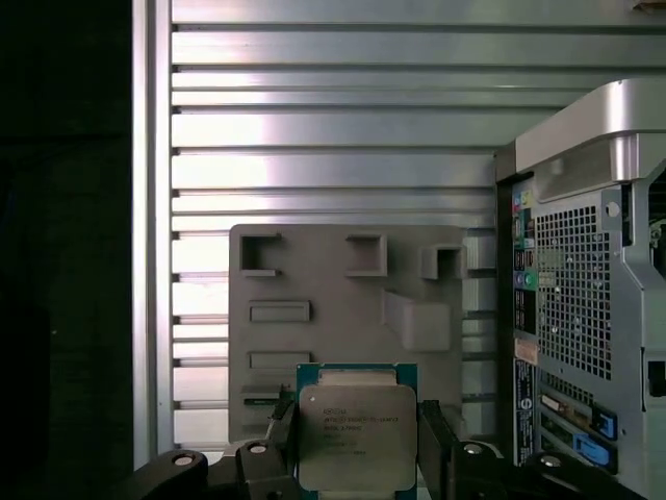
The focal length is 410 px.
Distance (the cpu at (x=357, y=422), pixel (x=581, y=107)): 237mm
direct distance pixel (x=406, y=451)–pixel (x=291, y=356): 233mm
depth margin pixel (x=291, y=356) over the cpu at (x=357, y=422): 223mm
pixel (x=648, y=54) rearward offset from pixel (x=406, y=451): 252mm
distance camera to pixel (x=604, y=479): 98mm
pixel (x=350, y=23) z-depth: 394mm
